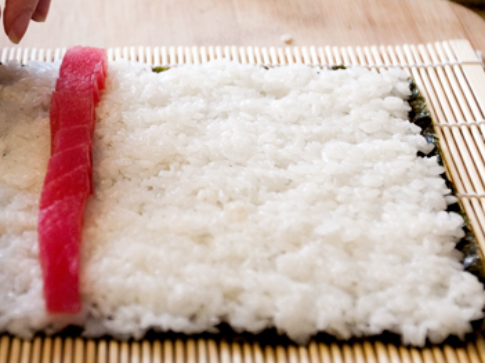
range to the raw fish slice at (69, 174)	0.405 meters
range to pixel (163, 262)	0.382 meters
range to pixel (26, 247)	0.391 meters
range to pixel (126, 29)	0.530 meters
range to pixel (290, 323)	0.369 meters
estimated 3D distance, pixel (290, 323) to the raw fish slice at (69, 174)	0.105 meters
